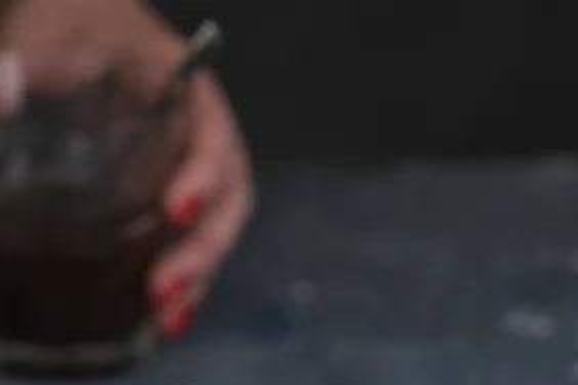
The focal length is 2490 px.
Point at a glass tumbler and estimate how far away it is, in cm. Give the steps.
Position in the image: (56, 207)
Endpoints: (27, 60), (76, 375)
Size in pixels = √((76 − 27)² + (375 − 60)²) = 319 px
Actual size ≈ 12.1 cm
Distance from the camera = focal length × actual size / size in pixels = 2490 × 12.1 / 319 = 94.4 cm
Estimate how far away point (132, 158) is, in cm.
93.1
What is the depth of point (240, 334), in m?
1.015
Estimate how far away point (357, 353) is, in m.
0.994
